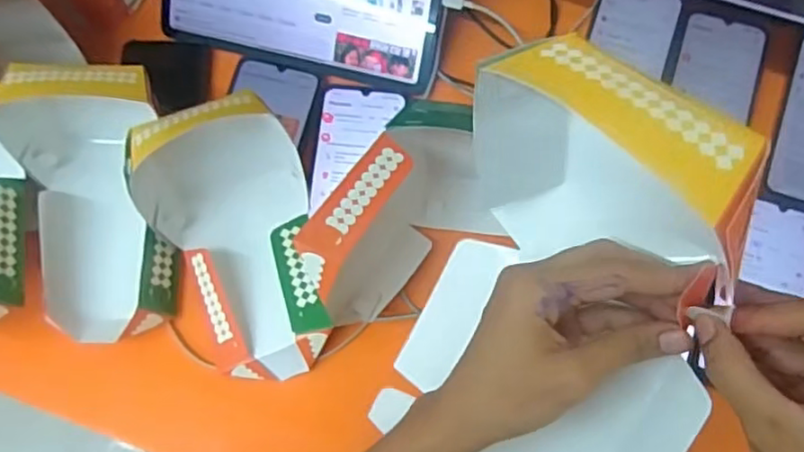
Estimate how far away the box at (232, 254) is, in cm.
49.3
